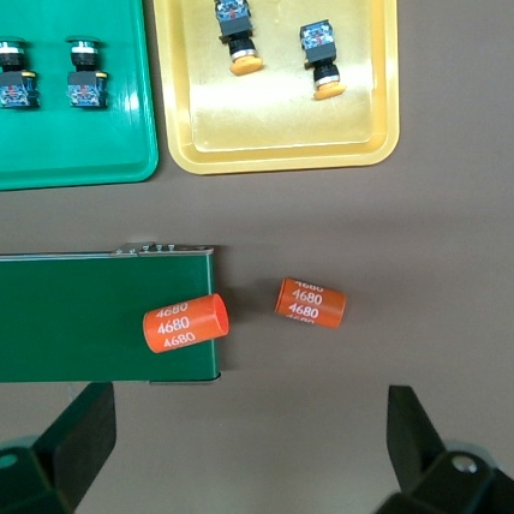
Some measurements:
<question>How far from the tips of my gripper is the yellow tray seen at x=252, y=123 (centimeters)? Reply in plain English.</question>
<answer>43.2 cm.</answer>
